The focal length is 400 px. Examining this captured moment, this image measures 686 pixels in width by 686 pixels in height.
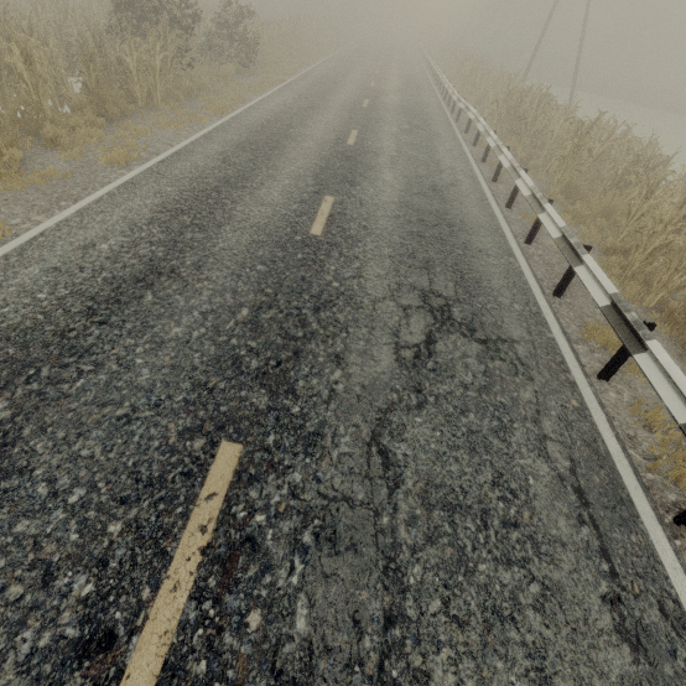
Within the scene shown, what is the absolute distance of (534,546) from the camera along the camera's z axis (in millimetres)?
3021

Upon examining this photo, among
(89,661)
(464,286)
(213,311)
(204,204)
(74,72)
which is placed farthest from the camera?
(74,72)

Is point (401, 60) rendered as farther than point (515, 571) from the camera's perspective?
Yes

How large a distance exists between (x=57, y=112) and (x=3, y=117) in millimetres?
2024

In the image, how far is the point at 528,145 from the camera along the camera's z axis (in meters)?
13.7

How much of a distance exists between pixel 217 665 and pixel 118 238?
518 centimetres

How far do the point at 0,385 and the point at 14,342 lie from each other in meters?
0.58

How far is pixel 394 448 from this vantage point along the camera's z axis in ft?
11.3

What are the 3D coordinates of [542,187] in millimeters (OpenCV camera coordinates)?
(5805, -4501, 11910)

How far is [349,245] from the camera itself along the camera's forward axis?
20.5ft

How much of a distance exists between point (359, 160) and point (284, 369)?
7708 millimetres

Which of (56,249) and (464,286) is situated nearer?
(56,249)

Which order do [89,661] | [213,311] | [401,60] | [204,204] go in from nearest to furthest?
[89,661]
[213,311]
[204,204]
[401,60]

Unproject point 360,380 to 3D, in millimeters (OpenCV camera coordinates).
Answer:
(178, 386, 3997)

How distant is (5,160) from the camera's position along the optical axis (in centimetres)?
667

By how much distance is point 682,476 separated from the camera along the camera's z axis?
4.02 meters

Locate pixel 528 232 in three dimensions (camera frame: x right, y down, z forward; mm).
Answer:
(4001, -2386, 8822)

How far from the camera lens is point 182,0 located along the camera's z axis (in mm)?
14368

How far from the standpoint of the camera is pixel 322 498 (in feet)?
9.67

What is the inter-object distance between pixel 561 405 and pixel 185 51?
15903 mm

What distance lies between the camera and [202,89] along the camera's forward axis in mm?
14130

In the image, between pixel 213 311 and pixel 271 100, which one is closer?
pixel 213 311

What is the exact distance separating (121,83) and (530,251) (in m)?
12.2
